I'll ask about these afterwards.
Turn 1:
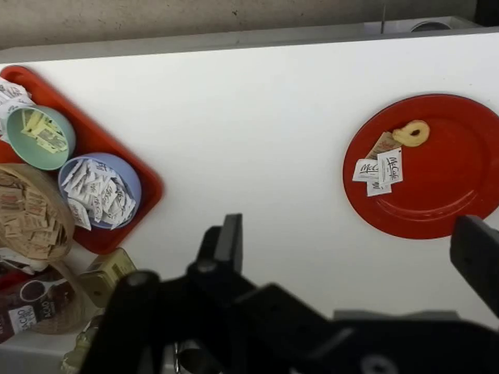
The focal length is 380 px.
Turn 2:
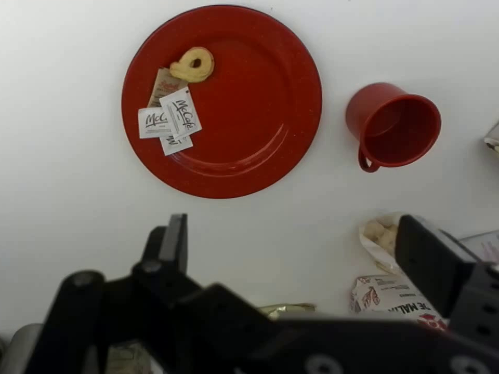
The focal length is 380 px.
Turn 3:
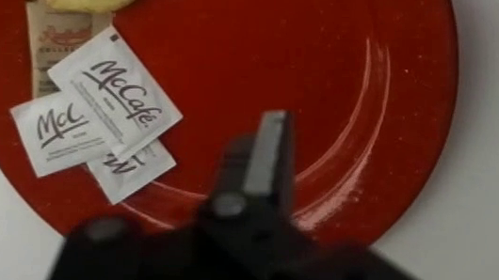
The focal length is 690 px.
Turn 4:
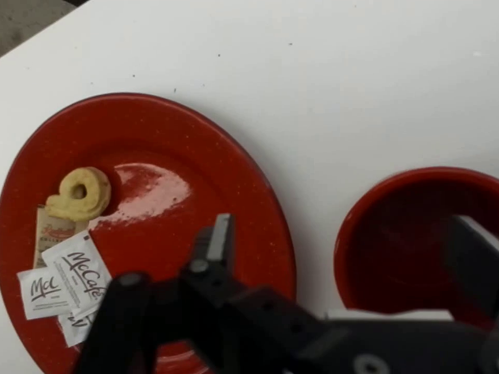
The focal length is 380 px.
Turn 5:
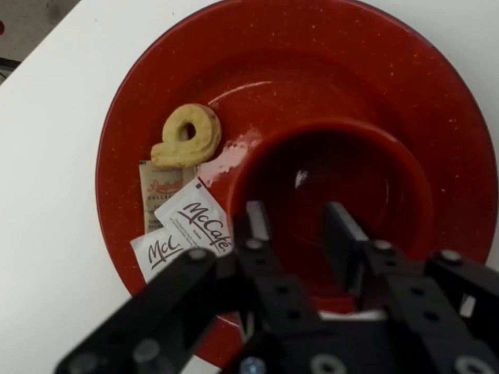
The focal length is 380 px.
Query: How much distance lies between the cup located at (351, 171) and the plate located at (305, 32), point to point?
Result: 9.2 centimetres
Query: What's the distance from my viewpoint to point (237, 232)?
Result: 14.5 centimetres
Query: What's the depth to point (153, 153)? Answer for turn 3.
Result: 40.2 centimetres
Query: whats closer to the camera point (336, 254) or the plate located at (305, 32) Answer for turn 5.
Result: point (336, 254)
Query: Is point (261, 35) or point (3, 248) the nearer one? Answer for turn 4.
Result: point (261, 35)
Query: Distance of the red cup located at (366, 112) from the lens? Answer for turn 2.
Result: 47.3 centimetres
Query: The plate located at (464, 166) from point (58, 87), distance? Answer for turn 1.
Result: 72.6 centimetres
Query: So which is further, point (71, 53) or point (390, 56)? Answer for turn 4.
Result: point (71, 53)
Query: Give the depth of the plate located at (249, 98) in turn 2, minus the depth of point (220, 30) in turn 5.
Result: 26.8 centimetres
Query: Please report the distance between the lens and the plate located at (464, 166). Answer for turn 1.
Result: 60.1 centimetres
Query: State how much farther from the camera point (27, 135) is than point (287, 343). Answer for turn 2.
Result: 44.0 centimetres
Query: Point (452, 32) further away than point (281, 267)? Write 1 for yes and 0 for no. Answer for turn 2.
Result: 0
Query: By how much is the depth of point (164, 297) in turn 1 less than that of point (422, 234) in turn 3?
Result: 29.1 centimetres
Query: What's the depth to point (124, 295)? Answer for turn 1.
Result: 10.2 centimetres
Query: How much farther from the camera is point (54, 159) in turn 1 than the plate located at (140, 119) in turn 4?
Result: 49.5 centimetres
